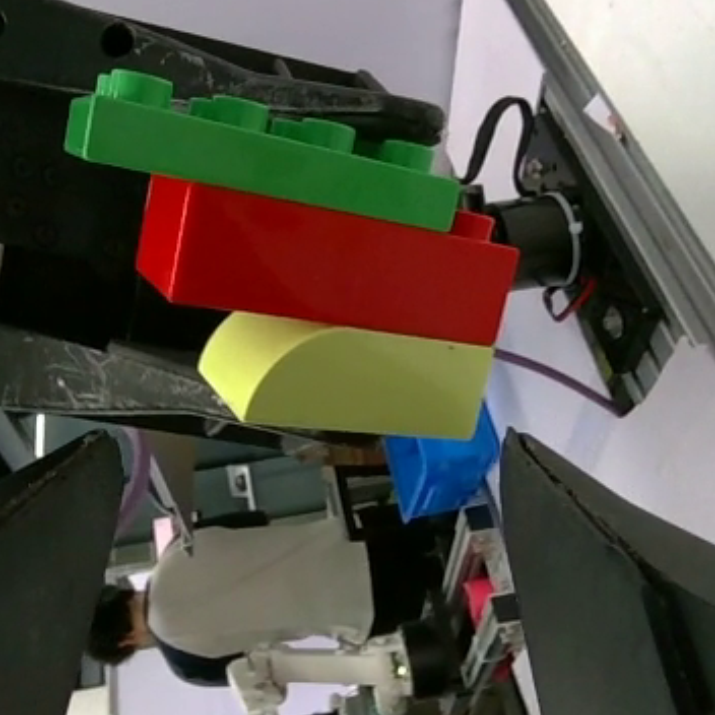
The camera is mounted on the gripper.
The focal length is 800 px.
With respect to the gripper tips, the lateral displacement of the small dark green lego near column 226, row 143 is 1.2cm left.
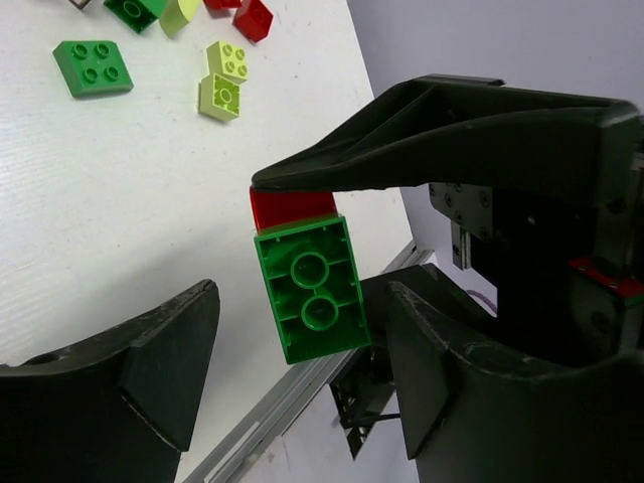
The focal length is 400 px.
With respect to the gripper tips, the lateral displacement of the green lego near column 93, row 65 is 15.2cm left.
